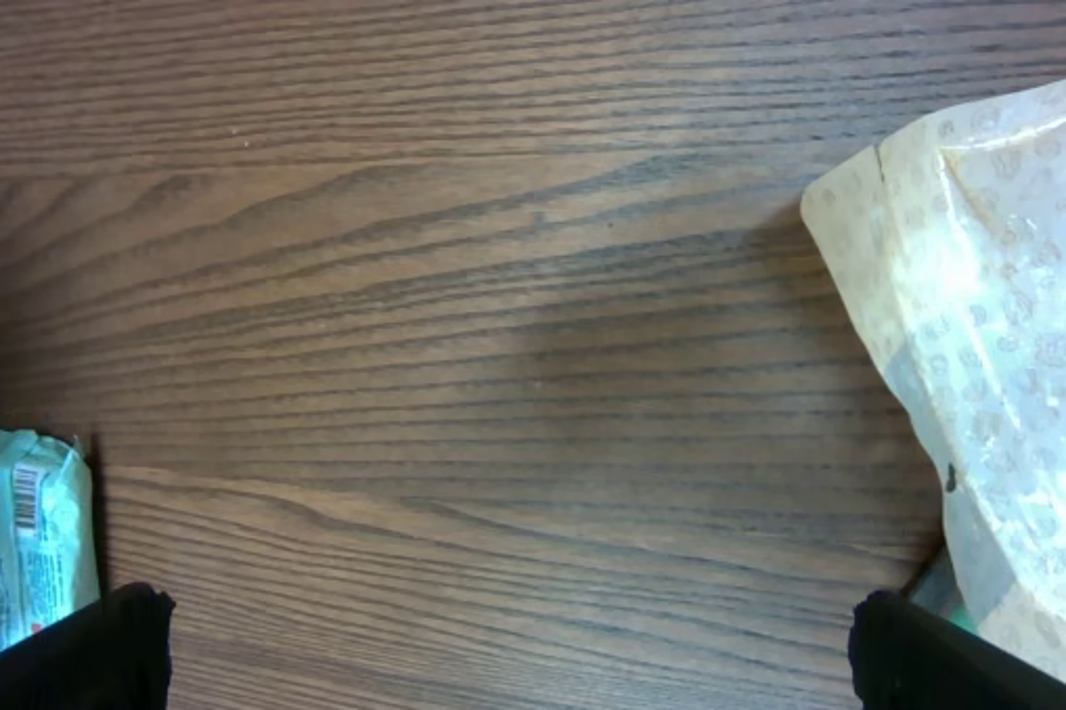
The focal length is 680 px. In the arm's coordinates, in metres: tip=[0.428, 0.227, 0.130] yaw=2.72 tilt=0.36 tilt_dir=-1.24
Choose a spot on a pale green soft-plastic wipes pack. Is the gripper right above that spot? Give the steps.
Pale green soft-plastic wipes pack: pixel (11, 474)
Spot straight below the gripper: (632, 416)
Gap right in the image: about -0.250 m
Gap up in the image: about -0.037 m
Image right, in the arm's axes = (cos(yaw), sin(yaw)) = (cos(2.72), sin(2.72)) = (-0.912, 0.409)
Image up, in the arm's axes = (-sin(yaw), cos(yaw)) = (-0.409, -0.912)
Move = gap right * image right + gap up * image up = -0.250 * (-0.912, 0.409) + (-0.037) * (-0.409, -0.912) = (0.243, -0.069) m
Target = tip + move = (0.428, 0.227) + (0.243, -0.069) = (0.671, 0.158) m
Distance to move = sqrt(0.243^2 + (-0.069)^2) = 0.253 m
Lined up (within 0.02 m)? 0.253 >= 0.02, so no
